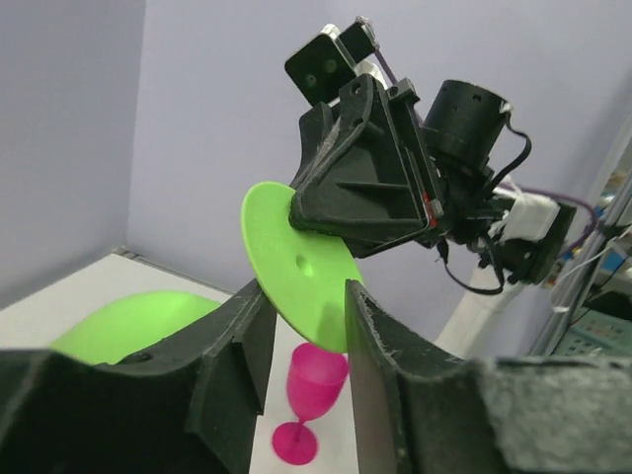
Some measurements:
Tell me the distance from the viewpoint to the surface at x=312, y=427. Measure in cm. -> 64.1 cm
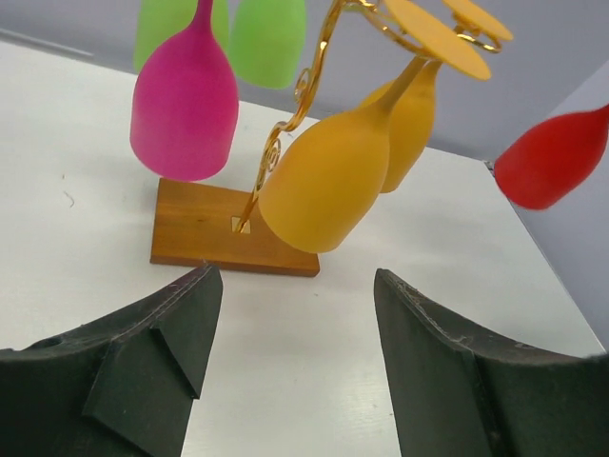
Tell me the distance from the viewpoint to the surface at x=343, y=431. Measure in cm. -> 40.6 cm
